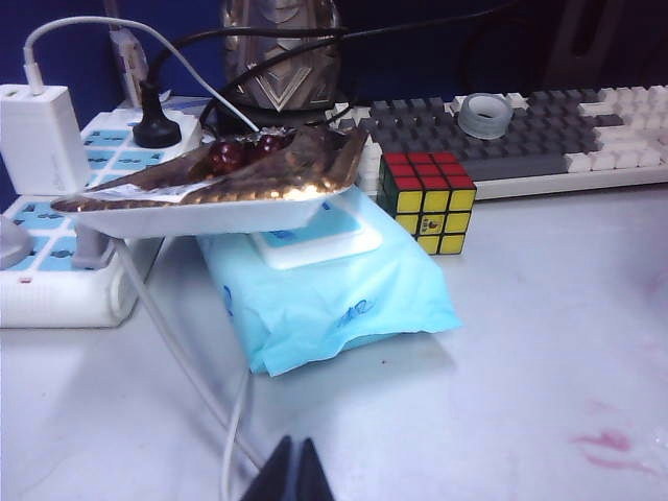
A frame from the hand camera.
Question: whats the distance gripper tips -> the colour cube
Answer: That's about 24.4 cm.

Question: Is the gap between the fingertips and the power strip at (47, 292) smaller than 10 cm?
Answer: No

Question: Relative to the hand, does the light-blue tissue pack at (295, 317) fall on the left or right?
Answer: Left!

Question: Going 30 cm along the direction the fingers point: short of the light-blue tissue pack still?
Answer: No

